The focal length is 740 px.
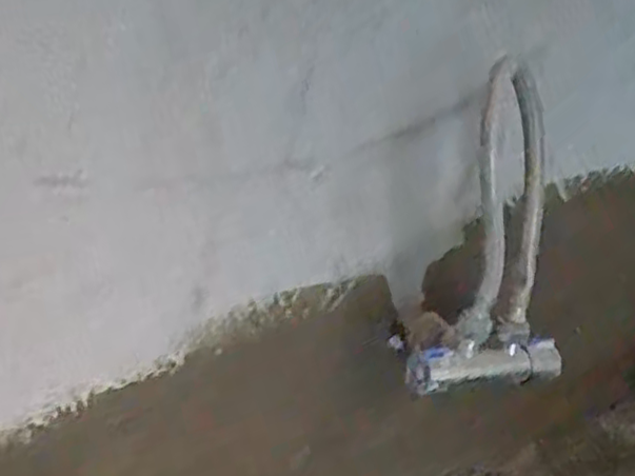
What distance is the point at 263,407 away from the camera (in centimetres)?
58.2

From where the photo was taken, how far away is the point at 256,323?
54.9 centimetres

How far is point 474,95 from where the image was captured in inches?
22.53

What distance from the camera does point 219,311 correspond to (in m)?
0.53

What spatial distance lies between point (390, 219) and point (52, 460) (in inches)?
11.92

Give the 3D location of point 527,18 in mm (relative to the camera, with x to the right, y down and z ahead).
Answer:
(159, -167, 567)

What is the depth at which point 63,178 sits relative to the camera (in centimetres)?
44.9

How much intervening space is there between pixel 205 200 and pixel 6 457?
0.711 ft

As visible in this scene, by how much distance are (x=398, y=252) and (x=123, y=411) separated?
9.46 inches

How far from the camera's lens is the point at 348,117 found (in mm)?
549

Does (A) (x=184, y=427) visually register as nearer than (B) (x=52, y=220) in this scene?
No

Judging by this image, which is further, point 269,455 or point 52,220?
point 269,455

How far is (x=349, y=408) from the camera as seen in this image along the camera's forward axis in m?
0.61

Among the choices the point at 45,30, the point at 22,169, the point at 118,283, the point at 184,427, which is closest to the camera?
the point at 45,30

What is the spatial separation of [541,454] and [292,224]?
1.219 feet

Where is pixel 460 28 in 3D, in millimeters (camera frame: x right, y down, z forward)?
(104, -152, 543)

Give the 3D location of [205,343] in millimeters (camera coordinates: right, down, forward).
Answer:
(-81, 77, 535)

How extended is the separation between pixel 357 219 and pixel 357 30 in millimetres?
141

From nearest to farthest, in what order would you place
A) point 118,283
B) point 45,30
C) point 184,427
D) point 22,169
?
point 45,30 < point 22,169 < point 118,283 < point 184,427

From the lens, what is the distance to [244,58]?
50.4 cm

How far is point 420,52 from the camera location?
1.786 ft

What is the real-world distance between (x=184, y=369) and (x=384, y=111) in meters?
0.24
